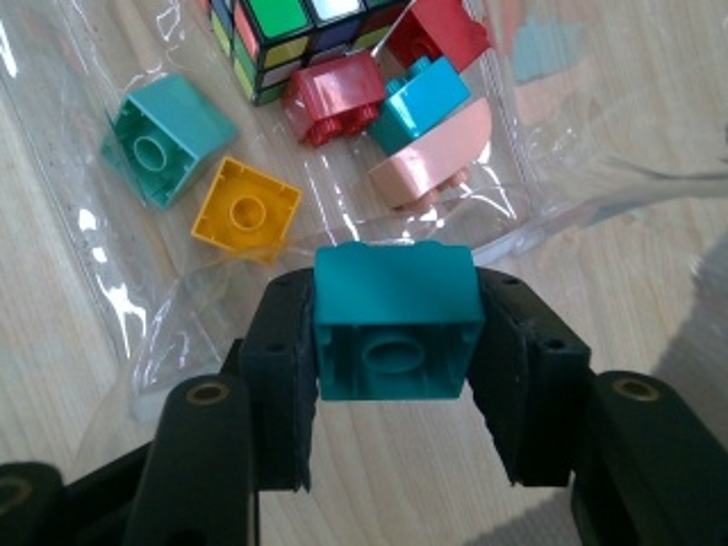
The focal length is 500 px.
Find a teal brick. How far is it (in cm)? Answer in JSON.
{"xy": [394, 319], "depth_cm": 9.0}
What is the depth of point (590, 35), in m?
0.244
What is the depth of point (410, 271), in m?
0.097
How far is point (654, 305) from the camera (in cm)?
25.9
